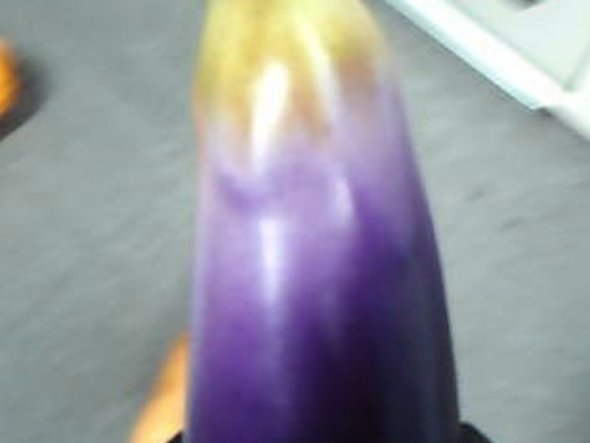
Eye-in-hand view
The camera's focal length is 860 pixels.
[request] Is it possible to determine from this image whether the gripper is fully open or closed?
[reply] No, too little is visible
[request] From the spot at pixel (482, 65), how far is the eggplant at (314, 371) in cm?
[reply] 39.0 cm.
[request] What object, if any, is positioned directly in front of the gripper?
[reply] A purple eggplant-like object
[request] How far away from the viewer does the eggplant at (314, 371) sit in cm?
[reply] 8.5 cm.
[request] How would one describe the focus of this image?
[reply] The image is noticeably blurry, with soft edges throughout.
